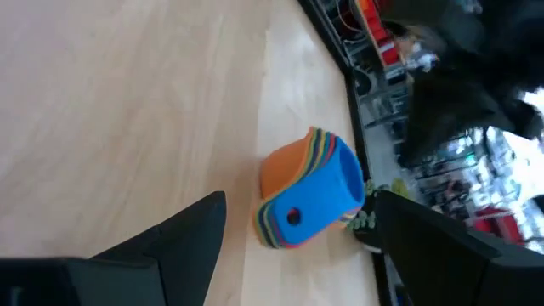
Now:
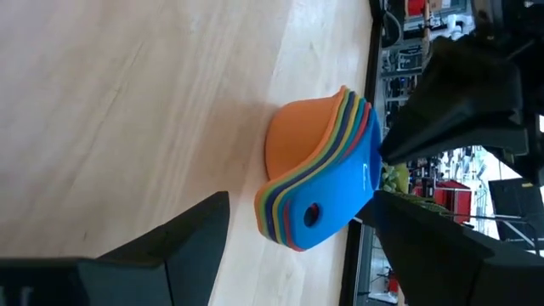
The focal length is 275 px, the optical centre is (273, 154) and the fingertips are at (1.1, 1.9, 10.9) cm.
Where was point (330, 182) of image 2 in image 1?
[304, 189]
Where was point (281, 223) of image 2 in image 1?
[272, 228]
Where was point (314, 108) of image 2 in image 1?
[292, 148]
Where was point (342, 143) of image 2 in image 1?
[315, 164]
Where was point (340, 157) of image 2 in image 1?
[312, 172]
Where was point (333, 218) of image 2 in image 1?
[315, 218]
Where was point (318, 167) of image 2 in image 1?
[293, 184]
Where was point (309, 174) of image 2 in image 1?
[287, 188]
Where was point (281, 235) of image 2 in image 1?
[275, 238]
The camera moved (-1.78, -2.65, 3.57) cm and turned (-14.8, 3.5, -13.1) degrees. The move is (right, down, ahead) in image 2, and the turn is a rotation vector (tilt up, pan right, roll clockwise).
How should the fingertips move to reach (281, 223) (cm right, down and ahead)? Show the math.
Match in image 1: (272, 228)
Lens distortion: small
Without the rotation = (272, 228) rotated by (14.8, -3.5, 13.1) degrees = (247, 152)
Disparity in y = 152 - 223 = -71 px
Pixels from centre = 152 - 154 = -2 px
Depth = (focal length × move down - pixels from centre × move ahead) / disparity = (275 × (-2.65) - (-2) × 3.57) / (-71) = (-728.75 - (-7.14)) / (-71) = -721.61 / (-71) = 10.2 cm
Right of the camera = (x - centre x) × depth / focal length = (281 - 273) × 10.2 / 275 = 0.3 cm
Down from the camera = (y - centre y) × depth / focal length = (223 - 154) × 10.2 / 275 = 2.6 cm
From the fingertips = (right, down, depth) - fingertips = (0.3, 2.6, 10.2) - (1.1, 1.9, 10.9) = (-0.8, 0.7, -0.7) cm
Between the fingers? yes
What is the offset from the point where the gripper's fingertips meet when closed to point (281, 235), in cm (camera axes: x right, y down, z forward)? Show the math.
Match in image 1: (275, 238)
Lens distortion: small
Without the rotation = (275, 238) rotated by (14.8, -3.5, 13.1) degrees = (248, 162)
Disparity in y = 162 - 235 = -73 px
Pixels from centre = 162 - 154 = 8 px
Depth = (focal length × move down - pixels from centre × move ahead) / disparity = (275 × (-2.65) - 8 × 3.57) / (-73) = (-728.75 - 28.56) / (-73) = -757.31 / (-73) = 10.4 cm
Right of the camera = (x - centre x) × depth / focal length = (281 - 273) × 10.4 / 275 = 0.3 cm
Down from the camera = (y - centre y) × depth / focal length = (235 - 154) × 10.4 / 275 = 3.1 cm
From the fingertips = (right, down, depth) - fingertips = (0.3, 3.1, 10.4) - (1.1, 1.9, 10.9) = (-0.8, 1.2, -0.5) cm
Between the fingers? yes
